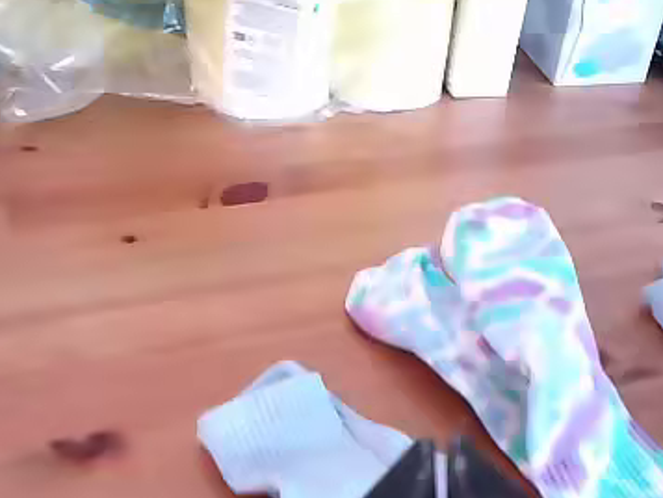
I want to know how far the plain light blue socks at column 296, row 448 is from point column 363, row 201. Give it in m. 0.248
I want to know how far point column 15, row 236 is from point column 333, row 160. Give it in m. 0.232
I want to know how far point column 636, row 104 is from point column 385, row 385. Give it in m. 0.440
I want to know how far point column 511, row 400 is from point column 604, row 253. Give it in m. 0.184
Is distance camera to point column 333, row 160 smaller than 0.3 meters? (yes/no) no
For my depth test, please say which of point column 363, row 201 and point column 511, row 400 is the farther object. point column 363, row 201
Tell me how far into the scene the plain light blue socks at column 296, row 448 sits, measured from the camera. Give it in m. 0.407
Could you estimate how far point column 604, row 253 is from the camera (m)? 0.571
